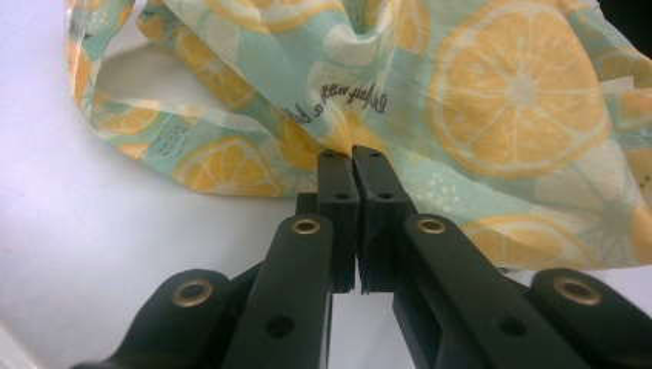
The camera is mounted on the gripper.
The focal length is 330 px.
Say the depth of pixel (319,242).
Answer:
2.8 in
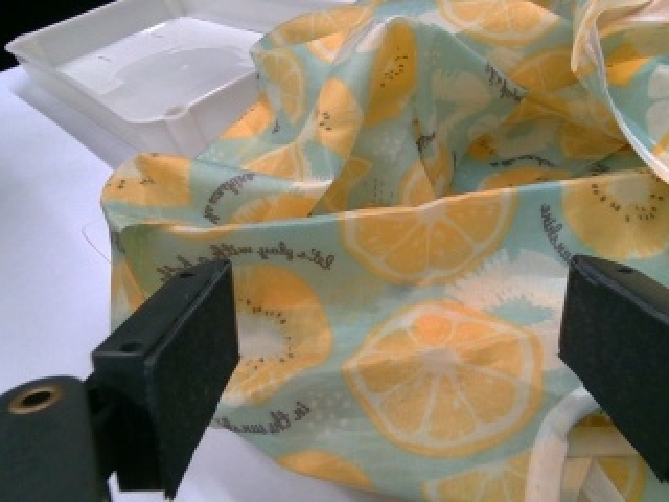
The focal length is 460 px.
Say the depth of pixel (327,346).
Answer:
5.2 in
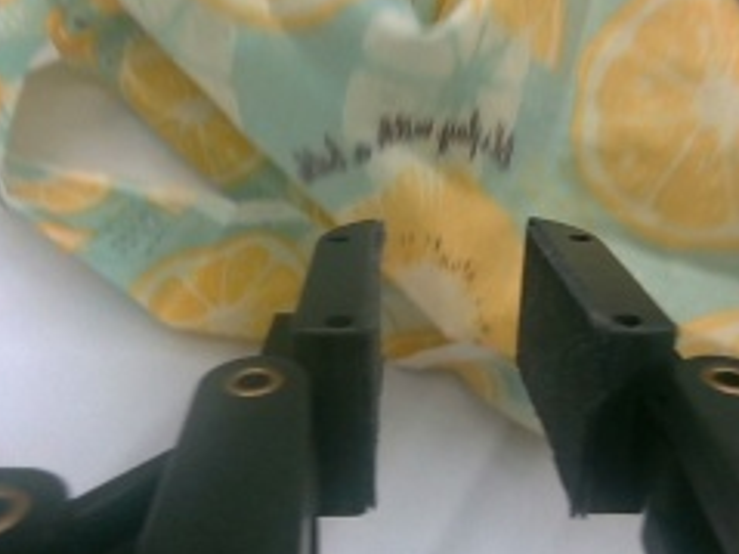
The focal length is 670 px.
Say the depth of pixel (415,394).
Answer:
7.1 in
